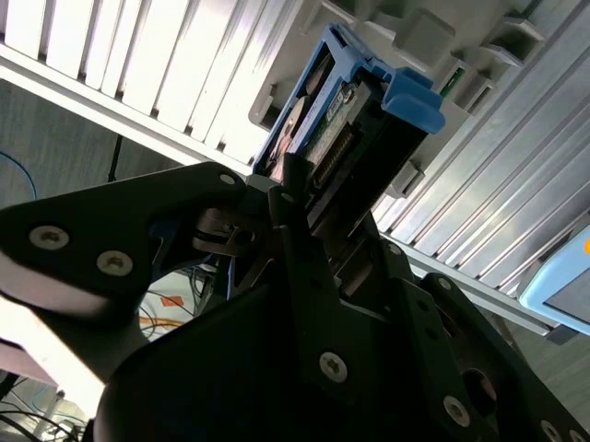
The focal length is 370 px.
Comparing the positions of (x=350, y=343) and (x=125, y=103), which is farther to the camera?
(x=125, y=103)

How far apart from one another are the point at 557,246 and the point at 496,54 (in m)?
0.289

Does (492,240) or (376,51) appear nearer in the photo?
(376,51)

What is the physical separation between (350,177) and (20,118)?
1.531 m

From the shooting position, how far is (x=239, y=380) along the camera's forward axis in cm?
6.4

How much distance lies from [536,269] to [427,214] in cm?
16.2

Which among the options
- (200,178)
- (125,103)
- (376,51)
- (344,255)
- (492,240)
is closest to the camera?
(200,178)

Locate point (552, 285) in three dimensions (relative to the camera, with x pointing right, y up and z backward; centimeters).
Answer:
(33.5, -8.7, -46.8)

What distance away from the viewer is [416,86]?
108 mm

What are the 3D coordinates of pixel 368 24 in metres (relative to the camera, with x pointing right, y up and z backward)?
(0.069, 0.183, -0.340)

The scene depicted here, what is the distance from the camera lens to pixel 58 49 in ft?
1.202

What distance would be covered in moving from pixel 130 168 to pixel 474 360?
1429mm

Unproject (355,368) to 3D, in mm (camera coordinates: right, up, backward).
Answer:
(12, -30, -72)

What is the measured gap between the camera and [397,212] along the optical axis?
18.21 inches

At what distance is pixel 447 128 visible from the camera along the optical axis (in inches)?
15.57

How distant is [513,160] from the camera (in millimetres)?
421

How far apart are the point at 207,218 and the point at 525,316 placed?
612mm

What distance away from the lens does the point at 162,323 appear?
1.593 meters

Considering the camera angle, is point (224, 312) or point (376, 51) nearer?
point (224, 312)

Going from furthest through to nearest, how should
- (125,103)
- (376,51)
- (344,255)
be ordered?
(125,103)
(376,51)
(344,255)

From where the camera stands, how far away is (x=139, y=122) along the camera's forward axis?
40.6 cm

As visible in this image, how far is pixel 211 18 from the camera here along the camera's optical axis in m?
0.349

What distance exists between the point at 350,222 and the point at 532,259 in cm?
48.6
